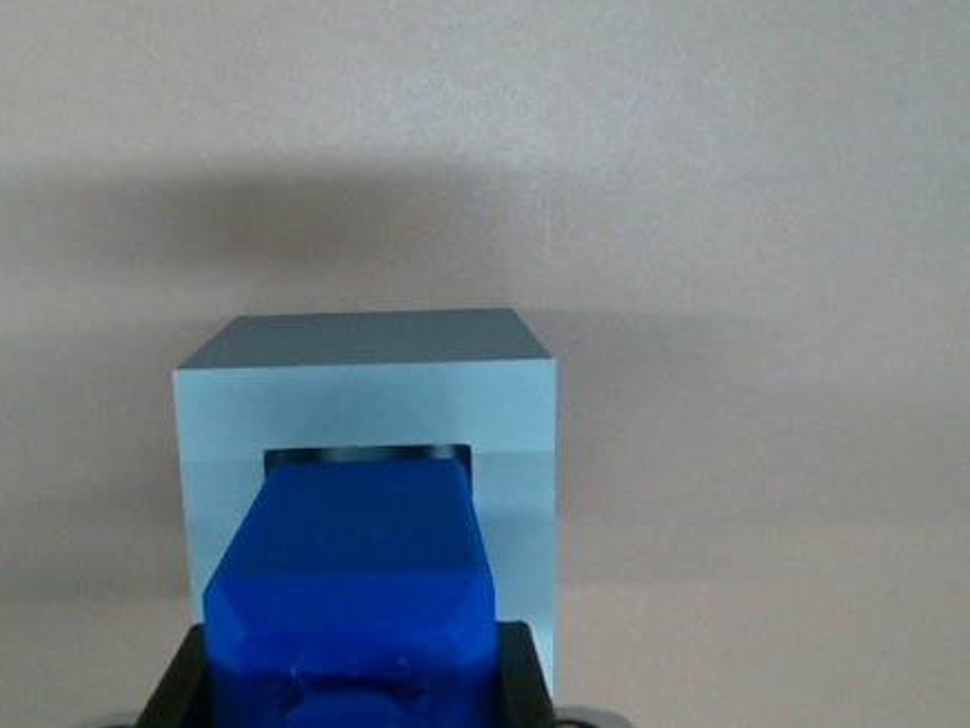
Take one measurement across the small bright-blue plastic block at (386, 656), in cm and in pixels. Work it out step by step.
True span ≈ 4.4 cm
Edges: (210, 661), (496, 653)
Span in pixels = √((496 − 210)² + (661 − 653)²) = 286 px
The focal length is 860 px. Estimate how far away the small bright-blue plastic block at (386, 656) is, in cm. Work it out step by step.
Depth = focal length × true span / span in pixels = 860 × 4.4 / 286 = 13.2 cm
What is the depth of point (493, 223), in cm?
27.3
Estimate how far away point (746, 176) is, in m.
0.272
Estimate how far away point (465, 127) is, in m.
0.268
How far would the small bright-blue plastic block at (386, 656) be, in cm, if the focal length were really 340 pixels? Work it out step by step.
Depth = focal length × true span / span in pixels = 340 × 4.4 / 286 = 5.2 cm
